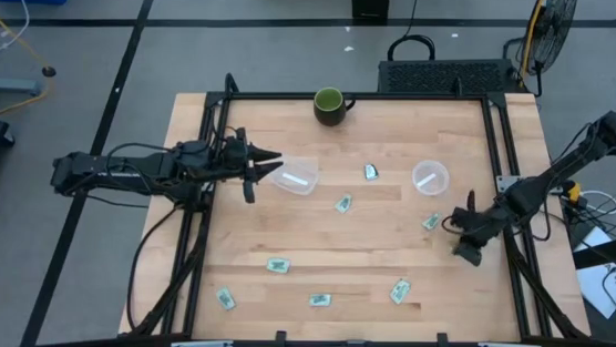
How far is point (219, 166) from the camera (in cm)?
78.7
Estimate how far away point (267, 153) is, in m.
0.840
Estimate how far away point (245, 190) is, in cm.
76.8
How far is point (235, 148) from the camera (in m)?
0.757
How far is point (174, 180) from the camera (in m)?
0.759
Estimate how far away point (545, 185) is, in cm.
78.0
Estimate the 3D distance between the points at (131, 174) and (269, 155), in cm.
30.0
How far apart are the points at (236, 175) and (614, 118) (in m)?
0.835
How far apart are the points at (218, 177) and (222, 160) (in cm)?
4.1
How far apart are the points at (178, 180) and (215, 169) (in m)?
0.077
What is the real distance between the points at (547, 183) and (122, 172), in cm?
93.0
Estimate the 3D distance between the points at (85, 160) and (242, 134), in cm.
33.0
